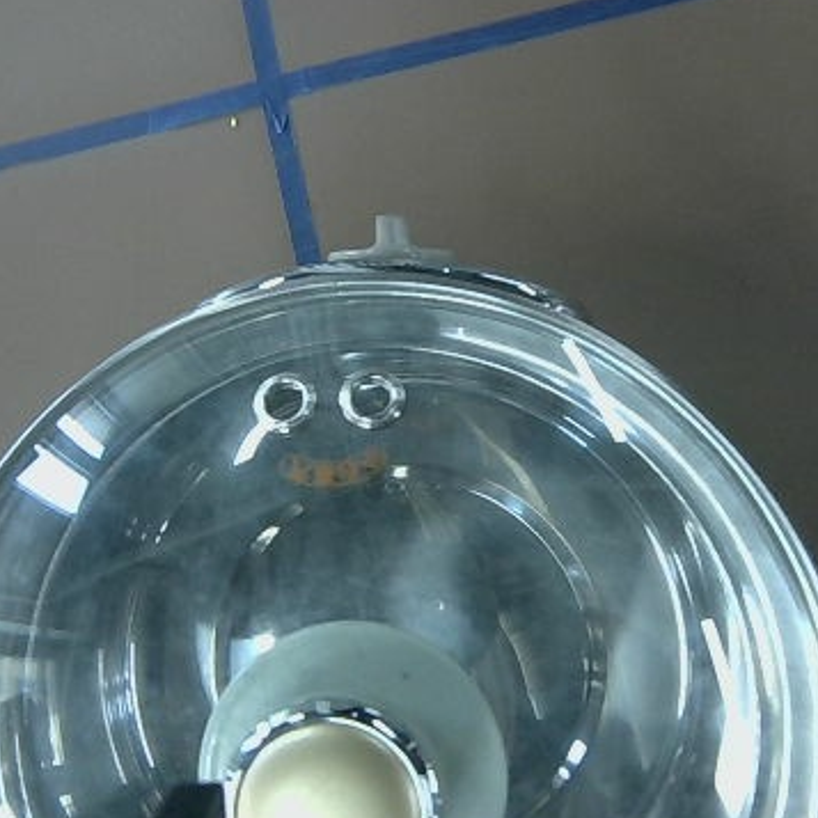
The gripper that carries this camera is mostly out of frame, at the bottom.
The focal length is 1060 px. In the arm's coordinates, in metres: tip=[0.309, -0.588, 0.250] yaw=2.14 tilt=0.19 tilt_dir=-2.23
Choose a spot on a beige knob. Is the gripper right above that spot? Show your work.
Beige knob: pixel (328, 814)
Spot straight below the gripper: (541, 639)
Offset right in the picture ≈ -0.041 m
Offset up in the picture ≈ -0.016 m
Picture right, in the arm's axes = (cos(yaw), sin(yaw)) = (cos(2.14), sin(2.14)) = (-0.539, 0.842)
Picture up, in the arm's axes = (-sin(yaw), cos(yaw)) = (-0.842, -0.539)
Move = offset right × picture right + offset up × picture up = -0.041 × (-0.539, 0.842) + (-0.016) × (-0.842, -0.539) = (0.036, -0.026) m
Target = tip + move = (0.309, -0.588) + (0.036, -0.026) = (0.345, -0.614) m
Length of the move = √(0.036² + (-0.026)²) = 0.044 m
Lined up (within 0.02 m)? 0.044 ≥ 0.02, so no
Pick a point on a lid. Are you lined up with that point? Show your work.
Lid: pixel (383, 528)
Spot straight below the gripper: (541, 639)
Offset right in the picture ≈ -0.048 m
Offset up in the picture ≈ 0.036 m
Picture right, in the arm's axes = (cos(yaw), sin(yaw)) = (cos(2.14), sin(2.14)) = (-0.539, 0.842)
Picture up, in the arm's axes = (-sin(yaw), cos(yaw)) = (-0.842, -0.539)
Move = offset right × picture right + offset up × picture up = -0.048 × (-0.539, 0.842) + 0.036 × (-0.842, -0.539) = (-0.004, -0.060) m
Target = tip + move = (0.309, -0.588) + (-0.004, -0.060) = (0.305, -0.648) m
Length of the move = √((-0.004)² + (-0.060)²) = 0.060 m
Lined up (within 0.02 m)? 0.060 ≥ 0.02, so no
